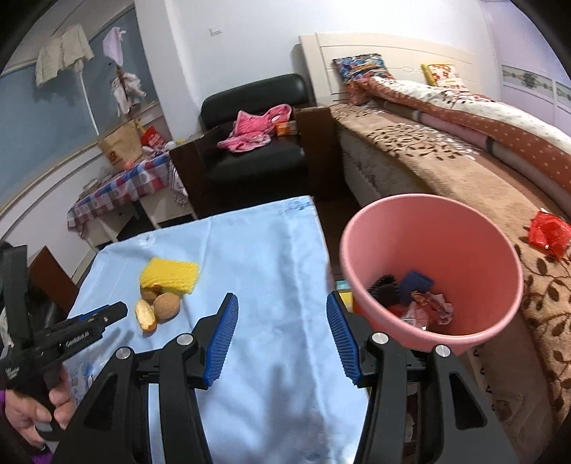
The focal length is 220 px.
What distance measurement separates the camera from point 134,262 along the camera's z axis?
14.10 inches

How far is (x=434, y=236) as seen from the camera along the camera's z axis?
27.8 cm

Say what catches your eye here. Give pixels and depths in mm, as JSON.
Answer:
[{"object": "pink bin", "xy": [464, 232], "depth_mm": 235}]

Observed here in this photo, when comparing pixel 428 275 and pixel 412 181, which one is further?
pixel 412 181

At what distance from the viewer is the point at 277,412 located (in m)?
0.141

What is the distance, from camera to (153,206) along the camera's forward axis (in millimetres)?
1325

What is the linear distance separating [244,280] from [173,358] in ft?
0.691

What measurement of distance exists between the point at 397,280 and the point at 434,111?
2.135 feet

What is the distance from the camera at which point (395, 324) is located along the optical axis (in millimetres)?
142

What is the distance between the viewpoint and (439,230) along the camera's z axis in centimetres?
26.9

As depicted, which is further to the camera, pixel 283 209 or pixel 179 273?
pixel 283 209

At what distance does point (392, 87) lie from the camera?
30.34 inches

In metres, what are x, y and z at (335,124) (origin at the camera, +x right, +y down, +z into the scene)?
(0.262, -0.599, 0.985)

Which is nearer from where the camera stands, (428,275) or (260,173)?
(428,275)

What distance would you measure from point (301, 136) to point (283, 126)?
1.071 feet

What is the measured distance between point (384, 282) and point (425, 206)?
0.133 meters

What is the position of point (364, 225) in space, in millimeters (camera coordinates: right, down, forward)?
(100, -21, 261)

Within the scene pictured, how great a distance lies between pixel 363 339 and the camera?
78mm
